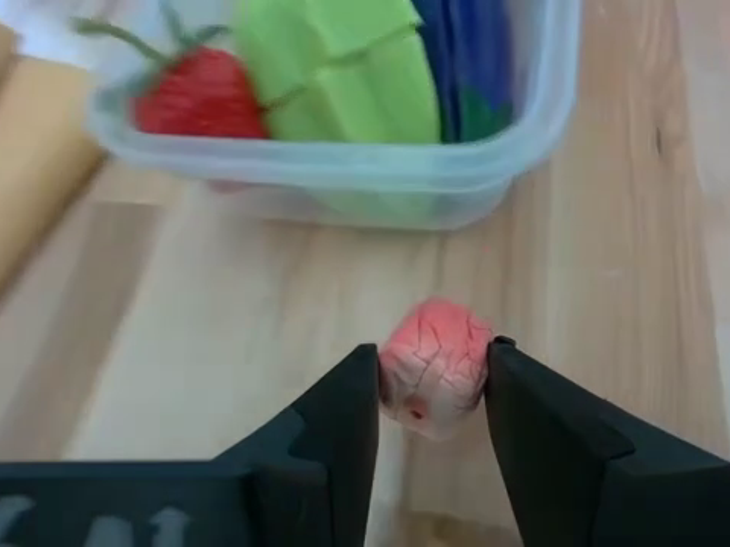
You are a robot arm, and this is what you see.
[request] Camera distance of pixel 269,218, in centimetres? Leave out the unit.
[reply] 16.9
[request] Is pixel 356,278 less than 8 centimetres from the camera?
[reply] no
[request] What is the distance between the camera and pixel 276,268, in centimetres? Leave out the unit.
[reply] 16.1
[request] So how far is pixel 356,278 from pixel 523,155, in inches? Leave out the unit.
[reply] 2.7
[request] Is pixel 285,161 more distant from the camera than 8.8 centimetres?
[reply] yes
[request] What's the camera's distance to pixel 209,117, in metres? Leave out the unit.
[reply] 0.125
